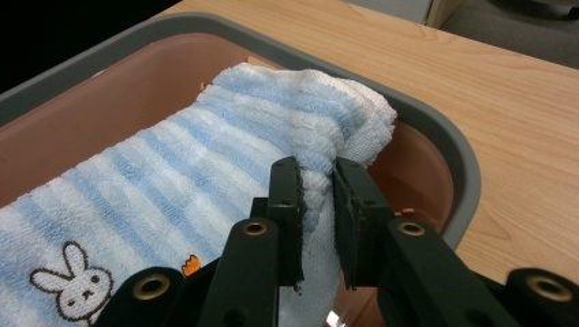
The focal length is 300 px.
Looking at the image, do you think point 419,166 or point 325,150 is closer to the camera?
point 325,150

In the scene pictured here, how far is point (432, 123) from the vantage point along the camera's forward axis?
0.371 feet

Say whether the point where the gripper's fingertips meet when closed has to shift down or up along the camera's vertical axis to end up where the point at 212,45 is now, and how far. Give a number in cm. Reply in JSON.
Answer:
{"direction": "up", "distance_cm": 7.9}

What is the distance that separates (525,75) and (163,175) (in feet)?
0.978

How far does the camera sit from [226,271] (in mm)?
55

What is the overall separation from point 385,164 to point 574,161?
0.162 meters

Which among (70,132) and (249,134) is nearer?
(249,134)

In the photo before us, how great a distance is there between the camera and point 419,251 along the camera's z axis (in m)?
0.060

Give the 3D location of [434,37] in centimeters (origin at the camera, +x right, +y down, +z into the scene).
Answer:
(14.6, -12.6, 29.6)

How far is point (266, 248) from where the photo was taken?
0.062 metres

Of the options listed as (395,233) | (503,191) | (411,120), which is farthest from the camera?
(503,191)

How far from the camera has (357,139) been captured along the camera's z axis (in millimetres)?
119

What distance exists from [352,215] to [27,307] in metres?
0.099

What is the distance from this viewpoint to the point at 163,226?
10.7 centimetres

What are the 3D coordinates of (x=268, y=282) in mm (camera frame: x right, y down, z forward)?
(-4, 21, 53)

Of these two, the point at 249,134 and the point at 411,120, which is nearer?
the point at 411,120

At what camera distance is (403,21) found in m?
0.316

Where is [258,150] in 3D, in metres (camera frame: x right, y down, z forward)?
(-0.013, -0.006, 0.133)

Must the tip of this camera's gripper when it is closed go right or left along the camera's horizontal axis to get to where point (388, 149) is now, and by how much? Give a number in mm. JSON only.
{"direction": "right", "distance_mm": 34}

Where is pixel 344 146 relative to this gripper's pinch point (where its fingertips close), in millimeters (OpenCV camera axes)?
(13, -13, 4)

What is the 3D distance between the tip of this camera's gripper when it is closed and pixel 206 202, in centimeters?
4.1

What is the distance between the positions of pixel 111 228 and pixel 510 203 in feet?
0.713

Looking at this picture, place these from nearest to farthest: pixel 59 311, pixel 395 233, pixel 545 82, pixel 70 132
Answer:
pixel 395 233 → pixel 59 311 → pixel 70 132 → pixel 545 82

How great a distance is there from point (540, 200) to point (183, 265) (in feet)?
0.695

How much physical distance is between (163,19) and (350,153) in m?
0.138

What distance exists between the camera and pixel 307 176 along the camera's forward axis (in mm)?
99

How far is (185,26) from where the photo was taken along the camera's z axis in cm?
17.8
